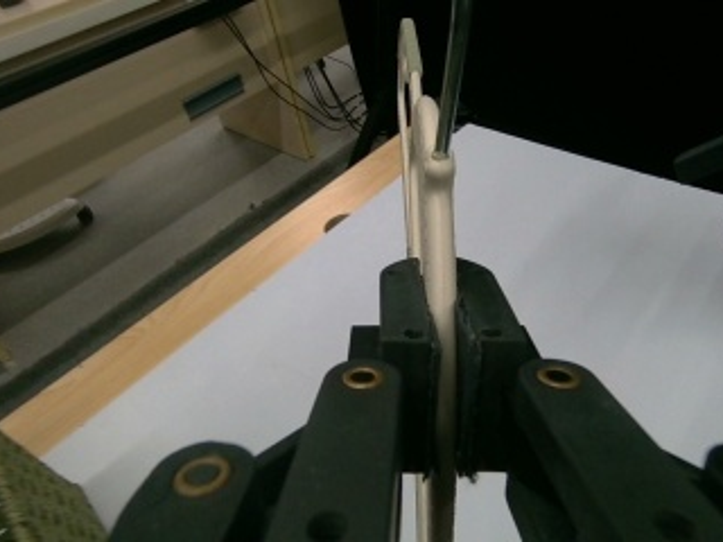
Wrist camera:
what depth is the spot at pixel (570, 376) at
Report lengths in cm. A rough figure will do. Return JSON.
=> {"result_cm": 7}
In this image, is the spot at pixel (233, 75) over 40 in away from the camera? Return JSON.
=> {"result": true}
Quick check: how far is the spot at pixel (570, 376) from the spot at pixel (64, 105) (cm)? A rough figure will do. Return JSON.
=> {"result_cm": 148}
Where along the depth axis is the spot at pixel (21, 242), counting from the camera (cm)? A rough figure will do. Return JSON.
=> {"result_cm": 166}
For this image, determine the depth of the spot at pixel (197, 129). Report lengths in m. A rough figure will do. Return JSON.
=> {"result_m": 2.19}
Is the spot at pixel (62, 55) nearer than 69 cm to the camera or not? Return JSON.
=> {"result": false}
